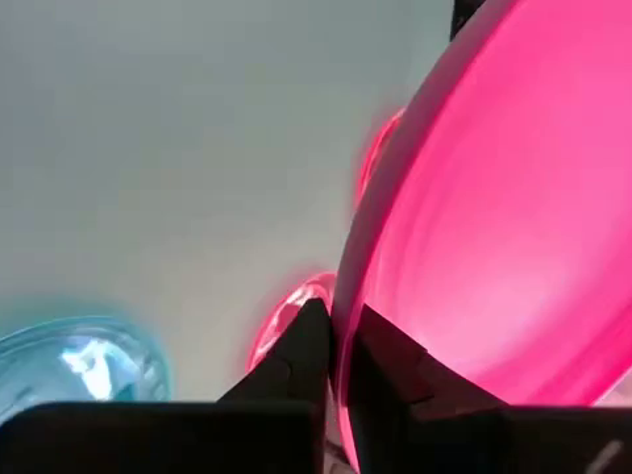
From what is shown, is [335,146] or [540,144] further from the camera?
[335,146]

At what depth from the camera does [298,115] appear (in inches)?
12.30

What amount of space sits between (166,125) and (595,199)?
7.71 inches

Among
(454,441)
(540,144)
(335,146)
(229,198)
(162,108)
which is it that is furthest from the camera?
(335,146)

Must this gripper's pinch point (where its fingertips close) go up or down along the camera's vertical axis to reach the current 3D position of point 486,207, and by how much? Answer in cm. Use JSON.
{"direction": "up", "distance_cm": 2.9}

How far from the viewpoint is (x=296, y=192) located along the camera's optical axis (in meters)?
0.34

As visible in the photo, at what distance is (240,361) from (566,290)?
0.866 feet

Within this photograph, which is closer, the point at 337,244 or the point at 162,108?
the point at 162,108

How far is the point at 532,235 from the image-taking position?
0.461 feet

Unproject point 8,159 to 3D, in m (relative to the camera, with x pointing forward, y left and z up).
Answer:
(0.167, 0.127, 0.032)

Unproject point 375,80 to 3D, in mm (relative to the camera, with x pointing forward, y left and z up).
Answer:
(386, -53, 140)

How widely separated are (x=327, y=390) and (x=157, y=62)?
0.653 feet

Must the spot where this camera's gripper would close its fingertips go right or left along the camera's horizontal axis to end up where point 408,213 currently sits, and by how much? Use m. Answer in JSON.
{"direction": "right", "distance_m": 0.020}

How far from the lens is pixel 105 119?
19.6cm

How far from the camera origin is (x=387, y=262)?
115 mm

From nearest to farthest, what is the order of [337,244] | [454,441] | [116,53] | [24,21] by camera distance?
[454,441], [24,21], [116,53], [337,244]

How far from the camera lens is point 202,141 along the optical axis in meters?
0.25

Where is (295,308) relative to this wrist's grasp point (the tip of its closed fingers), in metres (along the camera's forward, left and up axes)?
(0.295, 0.024, -0.048)

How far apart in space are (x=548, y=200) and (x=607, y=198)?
30mm

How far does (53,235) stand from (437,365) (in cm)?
19.0

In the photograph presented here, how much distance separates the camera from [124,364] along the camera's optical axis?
25.3 cm

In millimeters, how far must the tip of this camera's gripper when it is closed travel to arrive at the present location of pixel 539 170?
75

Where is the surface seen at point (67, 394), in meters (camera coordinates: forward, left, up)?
(0.226, 0.138, -0.087)

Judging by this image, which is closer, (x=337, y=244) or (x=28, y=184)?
(x=28, y=184)

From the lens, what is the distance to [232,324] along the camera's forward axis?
0.33 meters

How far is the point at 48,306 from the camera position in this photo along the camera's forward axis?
202 mm

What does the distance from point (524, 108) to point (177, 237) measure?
20.2 centimetres
